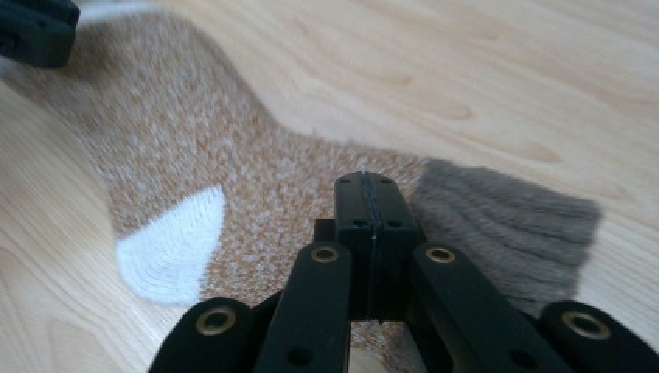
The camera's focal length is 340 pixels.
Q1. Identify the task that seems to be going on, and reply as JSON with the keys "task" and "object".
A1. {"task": "handling or folding a sock", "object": "sock"}

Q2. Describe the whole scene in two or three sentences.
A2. A brown marled sock with a white heel and a grey ribbed cuff lies on a light wood-grain surface. A black gripper with brass-coloured fittings reaches in from the bottom of the view, over the sock. Another black part is partly visible in the top left corner, by the toe end of the sock.

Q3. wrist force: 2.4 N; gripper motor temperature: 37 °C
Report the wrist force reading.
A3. 2.4 N

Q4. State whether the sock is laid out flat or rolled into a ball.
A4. Laid out flat

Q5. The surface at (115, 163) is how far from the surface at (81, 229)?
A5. 4.1cm

